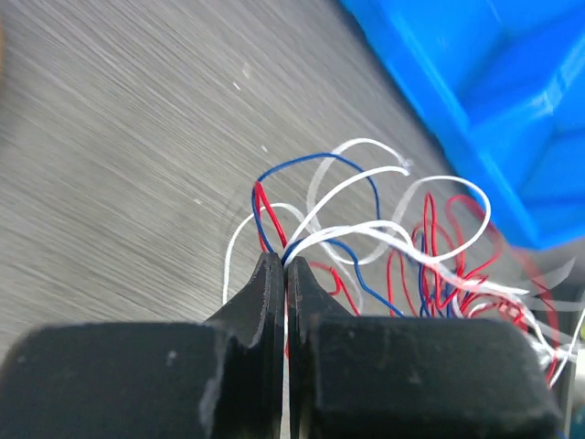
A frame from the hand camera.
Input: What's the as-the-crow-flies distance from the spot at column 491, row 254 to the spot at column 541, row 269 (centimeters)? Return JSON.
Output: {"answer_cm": 10.8}
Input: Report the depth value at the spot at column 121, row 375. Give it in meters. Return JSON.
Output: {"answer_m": 0.031}
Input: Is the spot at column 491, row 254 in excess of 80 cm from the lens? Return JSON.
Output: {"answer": false}
